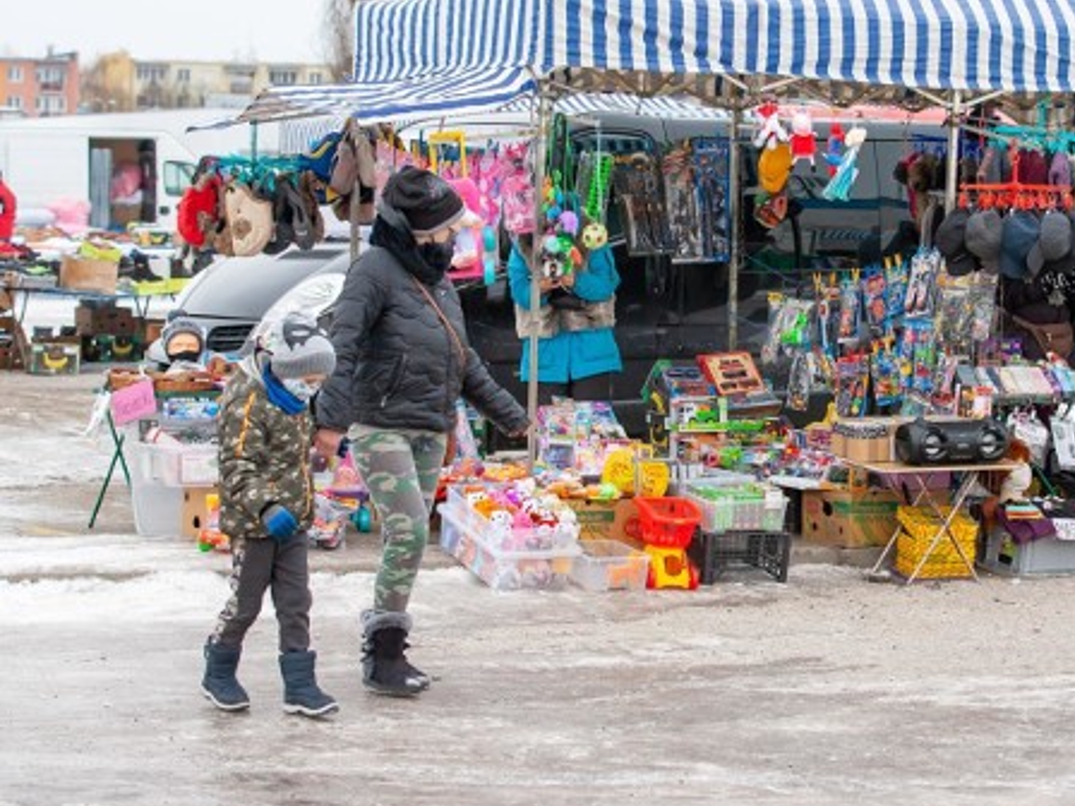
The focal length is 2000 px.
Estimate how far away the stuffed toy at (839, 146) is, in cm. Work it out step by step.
Endpoints: (840, 123), (830, 177)
Real span ~ 36.2 cm
Span in pixels = sqrt((840 - 830)**2 + (177 - 123)**2) = 55 px
Distance from the camera = focal length * real span / span in pixels = 2000 * 36.2 / 55 = 1316.4 cm
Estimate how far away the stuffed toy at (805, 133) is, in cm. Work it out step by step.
Endpoints: (800, 108), (805, 163)
Real span ~ 33.4 cm
Span in pixels = sqrt((805 - 800)**2 + (163 - 108)**2) = 55 px
Distance from the camera = focal length * real span / span in pixels = 2000 * 33.4 / 55 = 1214.5 cm
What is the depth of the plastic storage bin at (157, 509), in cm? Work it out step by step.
Endpoints: (155, 479), (155, 539)
Real span ~ 32.1 cm
Span in pixels = 539 - 479 = 60 px
Distance from the camera = focal length * real span / span in pixels = 2000 * 32.1 / 60 = 1070.0 cm
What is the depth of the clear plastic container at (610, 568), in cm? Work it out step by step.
Endpoints: (572, 567), (648, 567)
Real span ~ 37.7 cm
Span in pixels = 648 - 572 = 76 px
Distance from the camera = focal length * real span / span in pixels = 2000 * 37.7 / 76 = 992.1 cm
